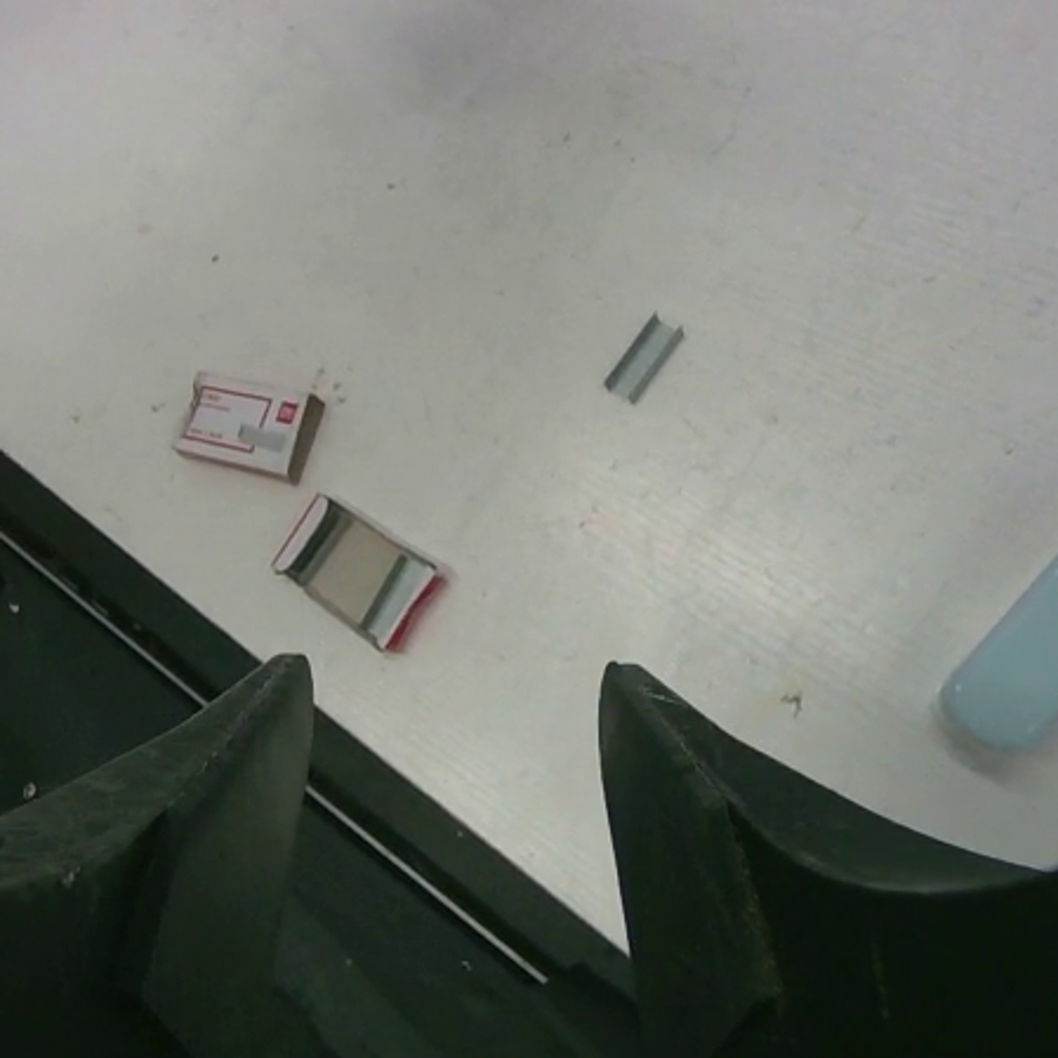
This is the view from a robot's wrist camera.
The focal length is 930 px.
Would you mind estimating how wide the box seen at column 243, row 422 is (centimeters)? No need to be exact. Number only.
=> 4
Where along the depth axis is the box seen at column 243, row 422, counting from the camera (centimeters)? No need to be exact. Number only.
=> 42
